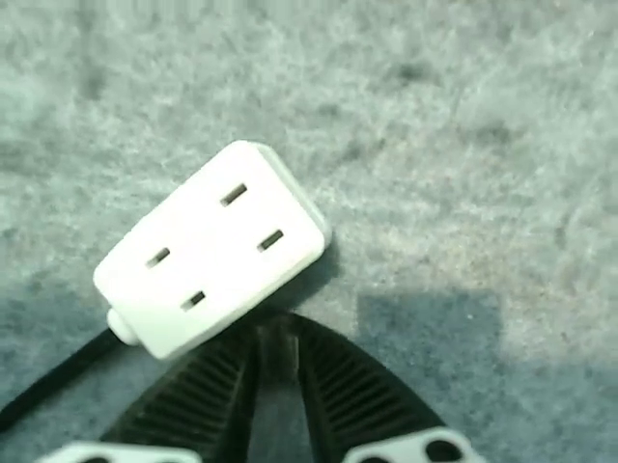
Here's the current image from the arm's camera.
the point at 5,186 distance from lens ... 11.7 cm.
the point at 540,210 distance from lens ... 11.5 cm.
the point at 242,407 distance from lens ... 9.3 cm.
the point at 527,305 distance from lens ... 11.9 cm.
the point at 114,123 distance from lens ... 11.3 cm.
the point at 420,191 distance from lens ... 11.5 cm.
